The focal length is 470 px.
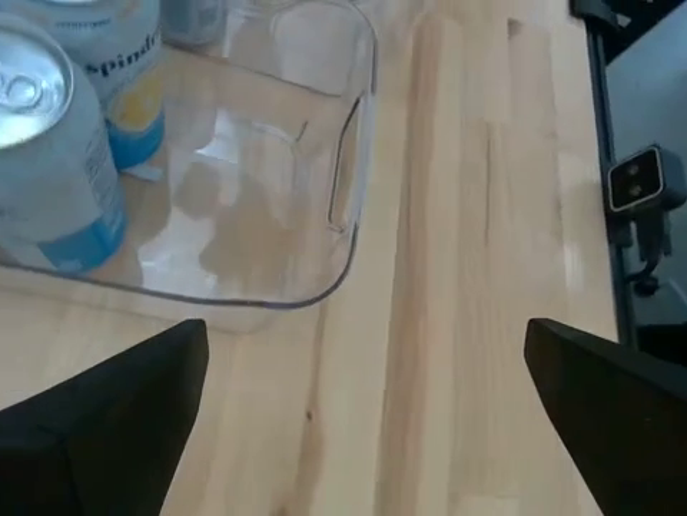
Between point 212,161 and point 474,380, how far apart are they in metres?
0.228

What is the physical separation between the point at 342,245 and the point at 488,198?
0.134 metres

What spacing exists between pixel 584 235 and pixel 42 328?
1.299 feet

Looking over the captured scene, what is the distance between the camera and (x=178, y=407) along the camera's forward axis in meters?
0.093

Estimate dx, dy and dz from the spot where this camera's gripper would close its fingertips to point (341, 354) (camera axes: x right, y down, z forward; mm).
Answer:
(-7, 40, 179)

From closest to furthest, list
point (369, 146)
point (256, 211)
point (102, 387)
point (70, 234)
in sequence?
point (102, 387), point (70, 234), point (256, 211), point (369, 146)

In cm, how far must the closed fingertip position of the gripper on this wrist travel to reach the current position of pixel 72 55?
16.9

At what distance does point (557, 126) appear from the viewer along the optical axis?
0.428 metres

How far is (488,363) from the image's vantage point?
1.053 ft

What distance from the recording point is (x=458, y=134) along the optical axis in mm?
385

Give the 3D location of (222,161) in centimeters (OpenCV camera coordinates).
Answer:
(-8.1, -6.4, 30.7)

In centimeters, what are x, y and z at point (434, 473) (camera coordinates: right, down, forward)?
(5.5, 13.1, 28.3)

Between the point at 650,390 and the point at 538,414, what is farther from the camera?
the point at 538,414

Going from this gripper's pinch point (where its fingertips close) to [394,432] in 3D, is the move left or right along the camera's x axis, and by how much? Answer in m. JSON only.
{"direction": "right", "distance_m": 0.025}

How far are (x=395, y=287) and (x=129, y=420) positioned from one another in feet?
0.828

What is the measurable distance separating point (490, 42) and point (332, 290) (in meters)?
0.299

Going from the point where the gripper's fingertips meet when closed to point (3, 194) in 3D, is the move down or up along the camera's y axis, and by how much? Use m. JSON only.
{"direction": "up", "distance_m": 0.043}

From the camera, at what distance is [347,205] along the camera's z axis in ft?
1.072

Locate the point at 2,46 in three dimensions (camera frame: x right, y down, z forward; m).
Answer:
(-0.117, -0.072, 0.152)

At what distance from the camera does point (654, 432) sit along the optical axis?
71mm

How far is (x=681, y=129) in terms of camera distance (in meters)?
1.367

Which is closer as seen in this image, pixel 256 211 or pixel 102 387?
pixel 102 387

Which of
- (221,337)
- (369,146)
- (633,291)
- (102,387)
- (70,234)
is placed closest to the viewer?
(102,387)

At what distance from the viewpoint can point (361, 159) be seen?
0.345 meters

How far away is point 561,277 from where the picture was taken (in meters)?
0.369

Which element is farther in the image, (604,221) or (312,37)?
(604,221)

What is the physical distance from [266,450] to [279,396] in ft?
0.099
